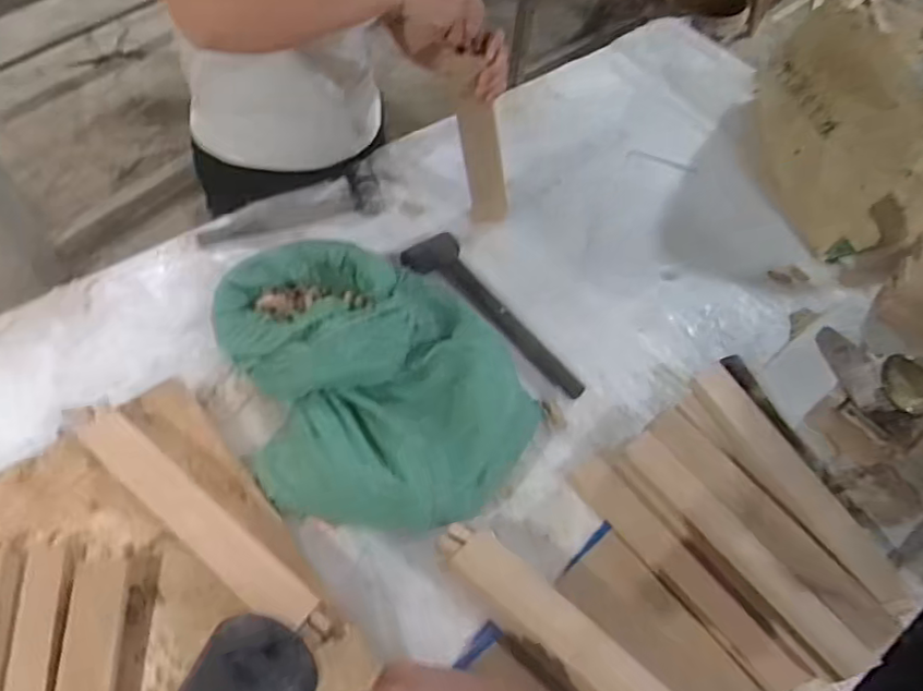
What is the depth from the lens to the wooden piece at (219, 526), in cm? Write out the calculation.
Opposite edges: (94, 414), (324, 637)
Physical span parallel to the image plane ~ 35.0 cm
Apparent span = sqrt((324 - 94)**2 + (637 - 414)**2) = 320 px
Focal length ~ 700 px
Depth = focal length * physical span / apparent span = 700 * 35.0 / 320 = 76.6 cm
